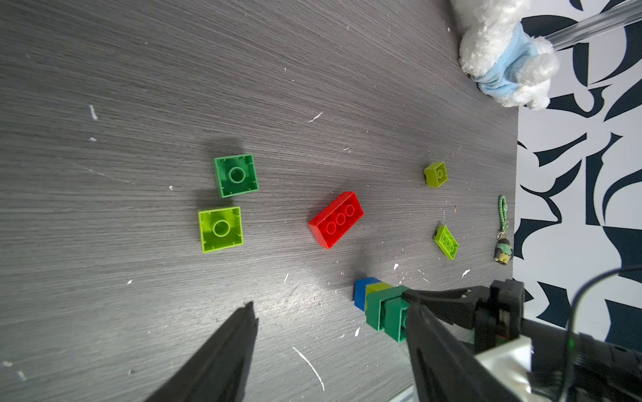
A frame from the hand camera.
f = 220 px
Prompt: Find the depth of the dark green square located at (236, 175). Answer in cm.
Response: 20.1 cm or so.

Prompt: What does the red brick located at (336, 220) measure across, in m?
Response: About 0.037 m, judging by the image.

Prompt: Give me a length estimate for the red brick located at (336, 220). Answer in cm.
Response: 6.9 cm.

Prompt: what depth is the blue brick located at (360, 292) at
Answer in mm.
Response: Around 287 mm.

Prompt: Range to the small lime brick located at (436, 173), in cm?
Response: The camera is 37.1 cm from the small lime brick located at (436, 173).

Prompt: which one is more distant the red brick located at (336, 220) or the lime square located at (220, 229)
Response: That's the red brick.

